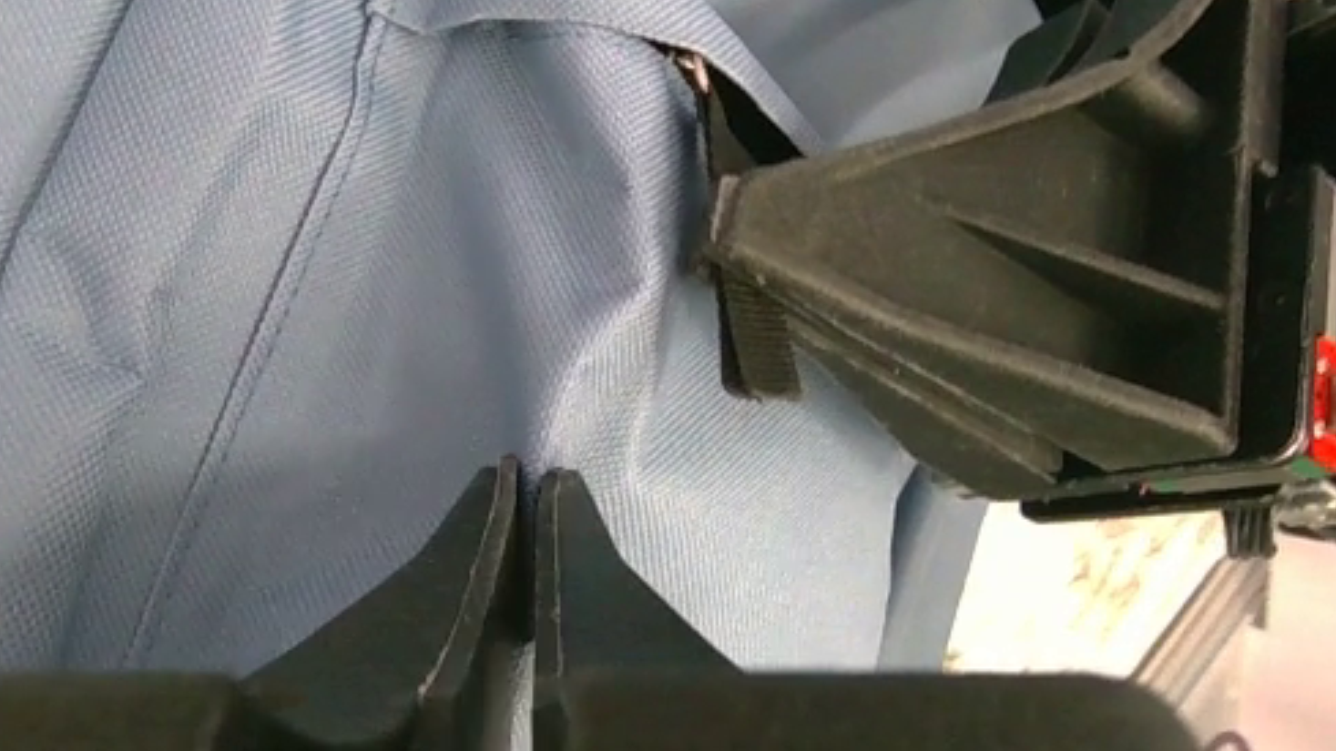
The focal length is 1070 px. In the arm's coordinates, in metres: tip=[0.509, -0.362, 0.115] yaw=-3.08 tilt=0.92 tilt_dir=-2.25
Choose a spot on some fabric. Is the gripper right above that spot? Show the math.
Fabric: pixel (178, 192)
Spot straight below the gripper: (464, 461)
Error right in the image ~ -0.031 m
Error up in the image ~ 0.040 m
Image right, in the arm's axes = (cos(yaw), sin(yaw)) = (cos(-3.08), sin(-3.08)) = (-0.998, -0.062)
Image up, in the arm's axes = (-sin(yaw), cos(yaw)) = (0.062, -0.998)
Move = error right * image right + error up * image up = -0.031 * (-0.998, -0.062) + 0.040 * (0.062, -0.998) = (0.033, -0.038) m
New position = tip + move = (0.509, -0.362) + (0.033, -0.038) = (0.542, -0.400) m
Distance to move = sqrt(0.033**2 + (-0.038)**2) = 0.050 m
Lined up (within 0.02 m)? 0.050 >= 0.02, so no
